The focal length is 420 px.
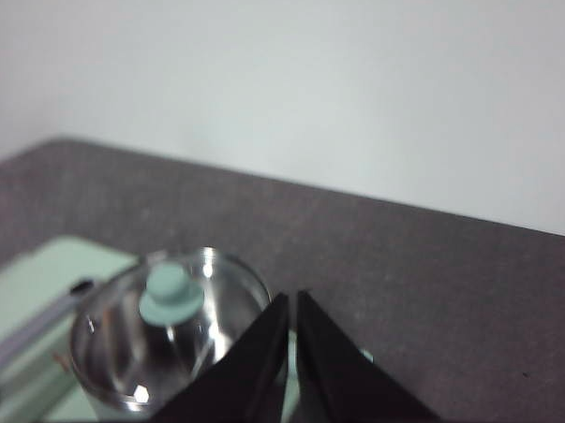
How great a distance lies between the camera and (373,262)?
0.623 m

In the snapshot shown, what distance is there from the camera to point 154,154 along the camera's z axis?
952 mm

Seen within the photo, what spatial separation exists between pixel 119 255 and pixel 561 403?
50.6 cm

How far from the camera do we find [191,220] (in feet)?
2.389

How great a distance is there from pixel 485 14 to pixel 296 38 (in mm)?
280

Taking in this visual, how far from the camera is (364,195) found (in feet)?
2.571

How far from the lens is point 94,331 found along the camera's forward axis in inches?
13.96

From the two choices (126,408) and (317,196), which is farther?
(317,196)

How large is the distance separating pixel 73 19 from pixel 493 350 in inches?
36.65

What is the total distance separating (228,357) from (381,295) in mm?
509

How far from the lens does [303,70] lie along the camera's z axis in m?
0.710

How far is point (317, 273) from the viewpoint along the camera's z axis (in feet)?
1.989

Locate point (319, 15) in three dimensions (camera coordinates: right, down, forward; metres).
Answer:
(0.057, -0.304, 0.652)

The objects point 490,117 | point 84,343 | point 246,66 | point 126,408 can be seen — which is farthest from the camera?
point 246,66

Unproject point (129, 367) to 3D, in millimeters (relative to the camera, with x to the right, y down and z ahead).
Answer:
(-132, 135, 371)

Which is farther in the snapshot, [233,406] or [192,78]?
[192,78]

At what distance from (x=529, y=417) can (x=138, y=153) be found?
0.854m

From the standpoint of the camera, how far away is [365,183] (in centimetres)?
77.2

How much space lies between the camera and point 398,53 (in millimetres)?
629

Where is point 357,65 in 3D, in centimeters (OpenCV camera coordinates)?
(11.9, -23.1, 66.6)

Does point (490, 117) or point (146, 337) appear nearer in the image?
point (146, 337)

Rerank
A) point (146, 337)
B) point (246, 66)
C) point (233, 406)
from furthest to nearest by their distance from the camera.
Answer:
point (246, 66), point (146, 337), point (233, 406)

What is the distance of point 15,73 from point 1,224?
1.547ft
